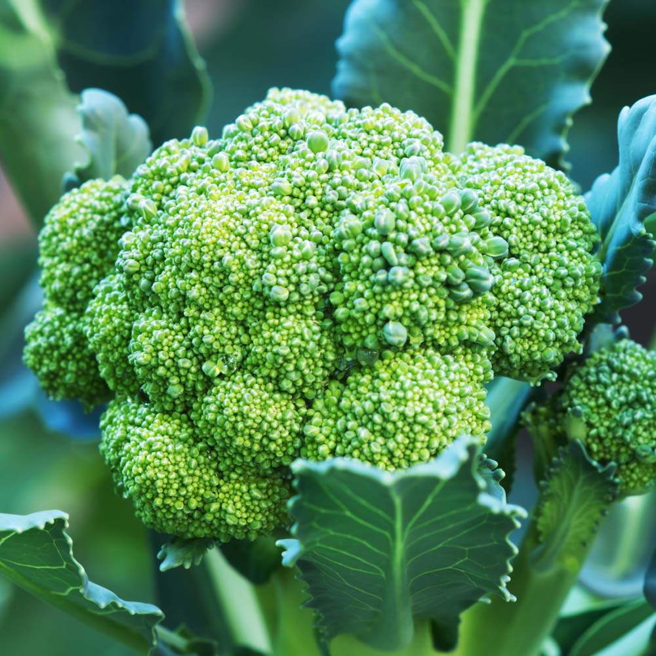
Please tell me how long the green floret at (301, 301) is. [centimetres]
12.2
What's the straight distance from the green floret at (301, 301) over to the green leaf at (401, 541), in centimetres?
5.4
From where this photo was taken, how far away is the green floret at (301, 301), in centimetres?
24.3
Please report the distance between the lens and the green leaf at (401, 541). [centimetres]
22.7
